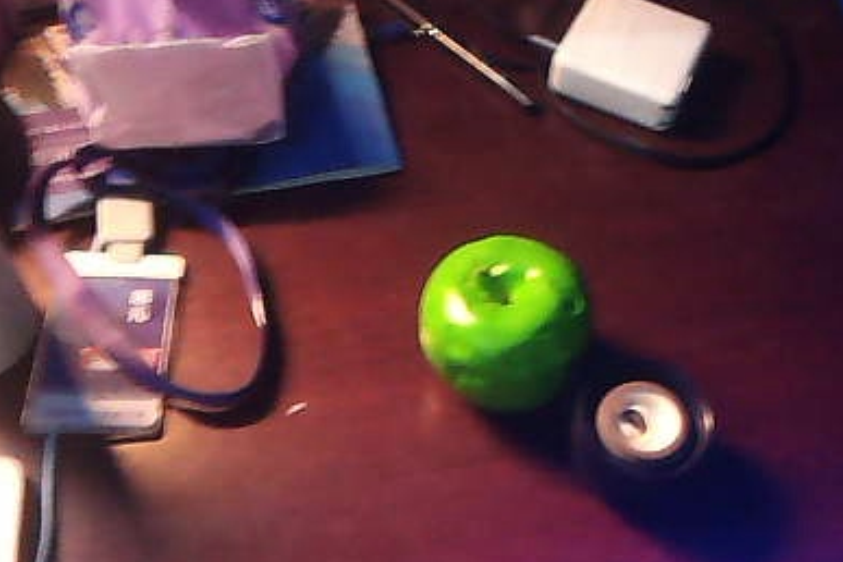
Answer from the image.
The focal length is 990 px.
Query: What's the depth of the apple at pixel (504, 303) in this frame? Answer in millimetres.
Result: 442 millimetres
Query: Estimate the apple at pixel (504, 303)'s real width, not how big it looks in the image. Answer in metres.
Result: 0.08 metres
